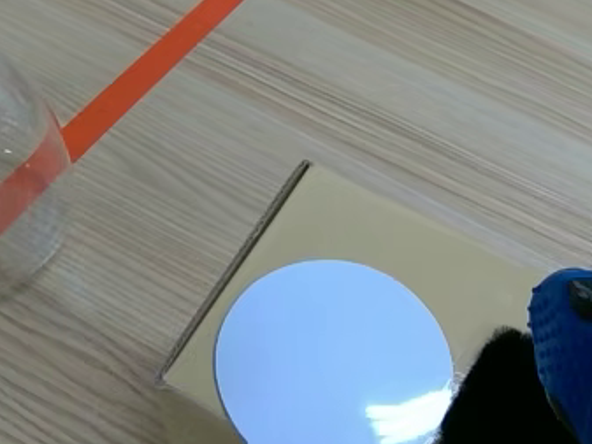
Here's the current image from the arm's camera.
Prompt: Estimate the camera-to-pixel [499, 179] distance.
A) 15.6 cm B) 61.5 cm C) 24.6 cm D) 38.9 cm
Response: D)

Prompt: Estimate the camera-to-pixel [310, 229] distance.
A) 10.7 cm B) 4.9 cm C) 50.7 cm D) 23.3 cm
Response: D)

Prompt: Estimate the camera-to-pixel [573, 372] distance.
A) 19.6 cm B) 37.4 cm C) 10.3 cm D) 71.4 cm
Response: C)

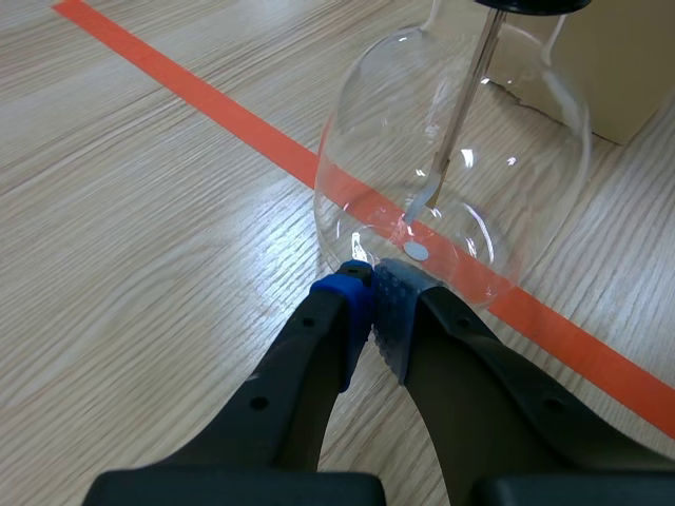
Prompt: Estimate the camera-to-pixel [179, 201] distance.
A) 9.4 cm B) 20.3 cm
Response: B)

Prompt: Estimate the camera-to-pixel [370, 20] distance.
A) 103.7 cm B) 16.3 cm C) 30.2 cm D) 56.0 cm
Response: C)

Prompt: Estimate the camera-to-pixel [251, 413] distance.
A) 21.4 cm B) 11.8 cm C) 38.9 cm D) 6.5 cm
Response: D)

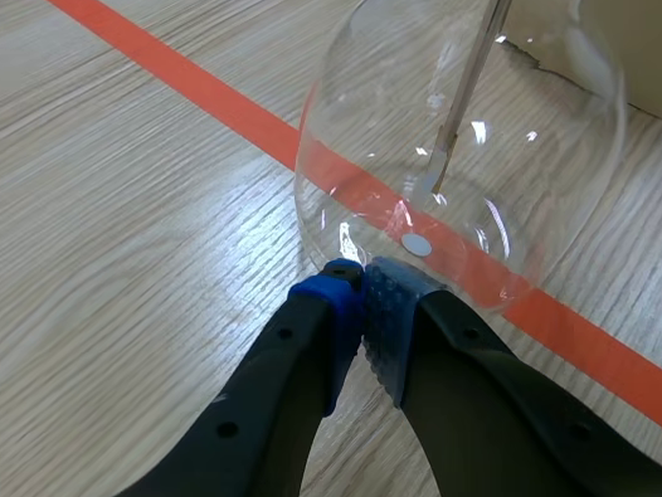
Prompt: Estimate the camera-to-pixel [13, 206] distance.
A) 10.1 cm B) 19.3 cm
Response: B)

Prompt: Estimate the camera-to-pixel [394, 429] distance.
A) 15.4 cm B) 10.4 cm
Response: A)

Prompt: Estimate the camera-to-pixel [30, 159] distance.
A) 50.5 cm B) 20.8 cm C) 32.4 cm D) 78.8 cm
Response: B)

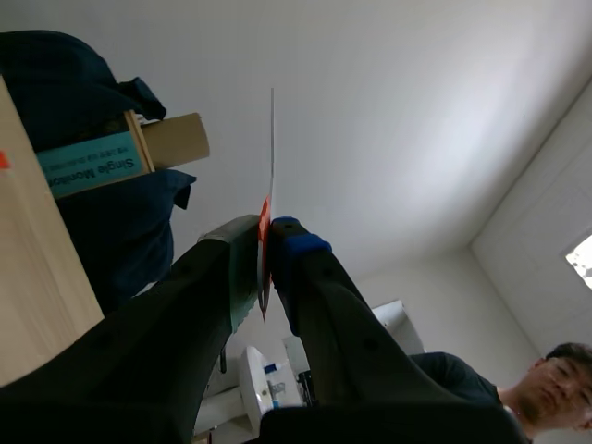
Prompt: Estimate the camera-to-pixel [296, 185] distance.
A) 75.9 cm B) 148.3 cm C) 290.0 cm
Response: B)

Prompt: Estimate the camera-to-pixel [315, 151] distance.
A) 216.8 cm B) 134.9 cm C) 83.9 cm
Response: B)

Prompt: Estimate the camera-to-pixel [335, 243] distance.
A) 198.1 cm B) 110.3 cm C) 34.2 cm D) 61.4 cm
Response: A)

